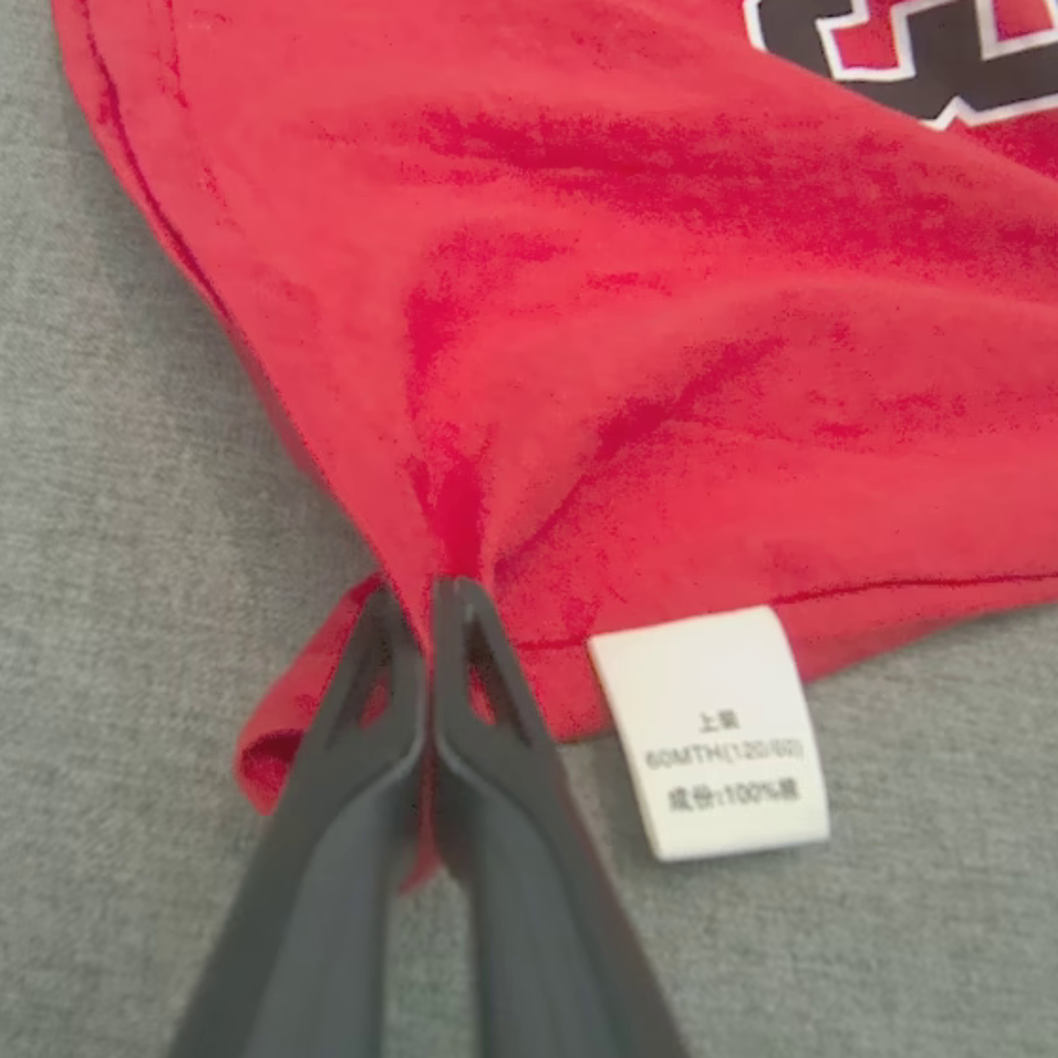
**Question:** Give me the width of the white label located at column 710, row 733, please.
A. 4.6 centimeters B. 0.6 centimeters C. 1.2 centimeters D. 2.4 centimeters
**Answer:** D

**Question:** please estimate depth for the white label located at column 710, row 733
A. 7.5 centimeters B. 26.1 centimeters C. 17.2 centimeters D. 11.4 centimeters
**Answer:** D

